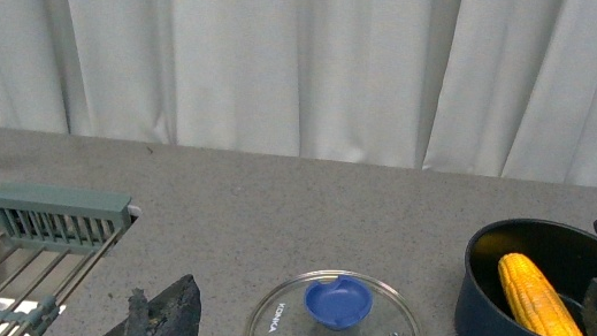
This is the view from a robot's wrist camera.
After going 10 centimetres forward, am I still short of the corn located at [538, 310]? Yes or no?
yes
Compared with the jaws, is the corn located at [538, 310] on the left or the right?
right
